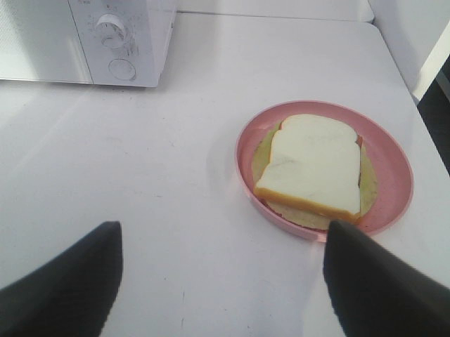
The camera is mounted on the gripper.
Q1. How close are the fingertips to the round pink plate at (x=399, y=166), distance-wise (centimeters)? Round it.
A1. 37 centimeters.

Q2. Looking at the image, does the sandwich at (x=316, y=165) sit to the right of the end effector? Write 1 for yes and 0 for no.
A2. 1

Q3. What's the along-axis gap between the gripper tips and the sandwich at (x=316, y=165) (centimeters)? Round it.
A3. 26 centimeters.

